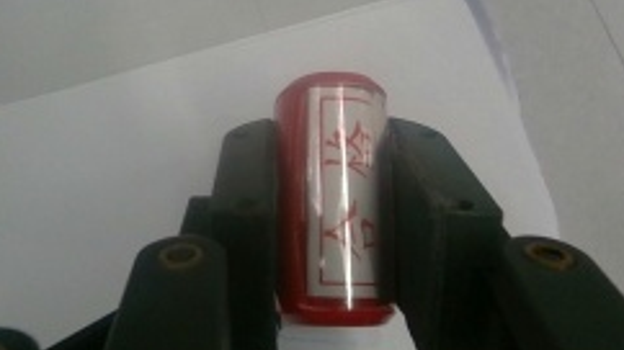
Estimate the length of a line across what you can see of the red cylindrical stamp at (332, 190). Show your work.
Real size ≈ 4.1 cm
Endpoints: (331, 73), (335, 322)
Size in pixels = √((335 - 331)² + (322 - 73)²) = 249 px
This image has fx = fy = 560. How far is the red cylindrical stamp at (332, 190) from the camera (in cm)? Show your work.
Distance from the camera = focal length · real size / size in pixels = 560 · 4.1 / 249 = 9.2 cm
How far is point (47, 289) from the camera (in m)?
0.130
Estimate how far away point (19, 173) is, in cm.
13.7
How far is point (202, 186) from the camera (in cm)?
13.8
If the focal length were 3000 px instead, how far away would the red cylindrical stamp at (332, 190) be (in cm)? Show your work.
Distance from the camera = focal length · real size / size in pixels = 3000 · 4.1 / 249 = 49.4 cm
